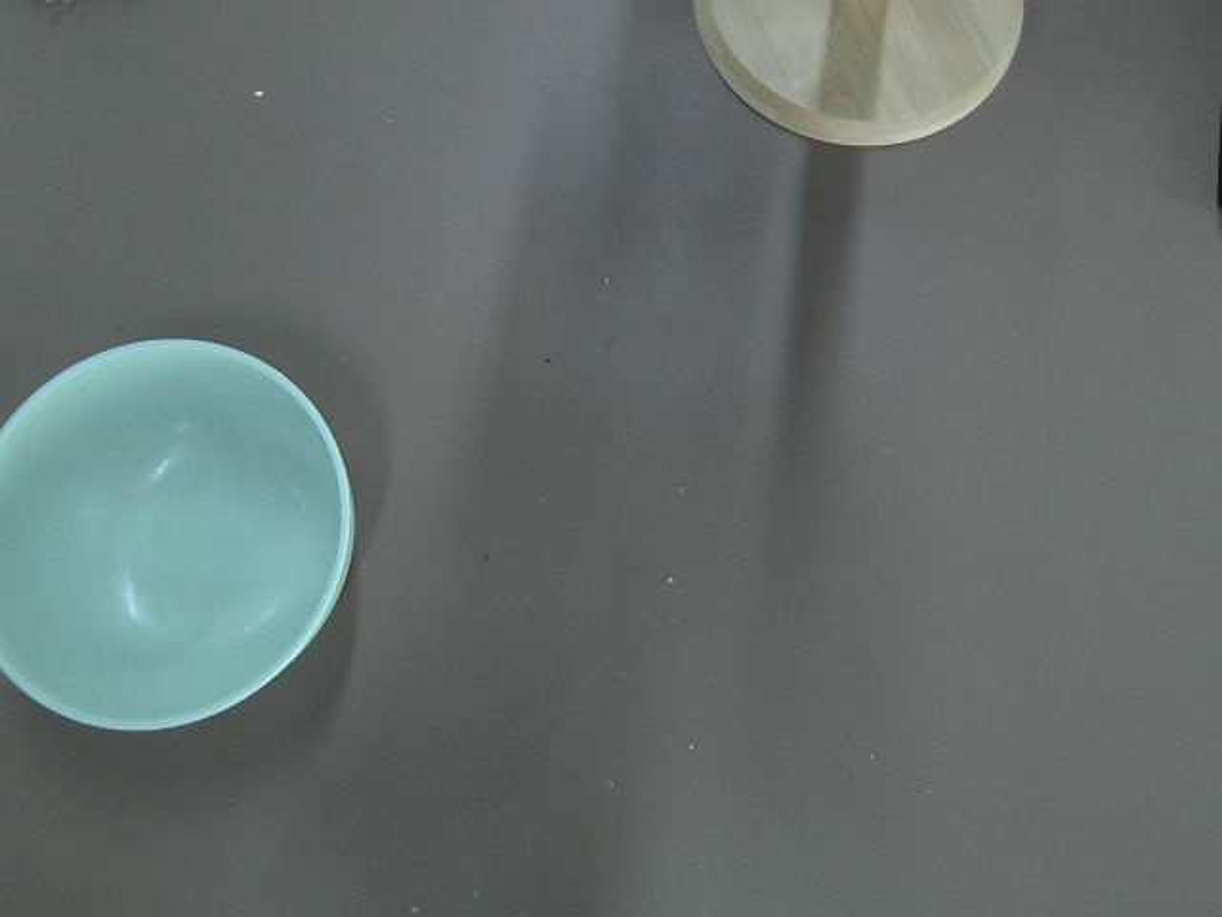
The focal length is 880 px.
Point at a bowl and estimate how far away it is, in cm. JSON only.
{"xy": [176, 495], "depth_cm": 35.6}
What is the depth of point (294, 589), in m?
0.349
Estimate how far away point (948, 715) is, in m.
0.347
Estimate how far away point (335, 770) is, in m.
0.343
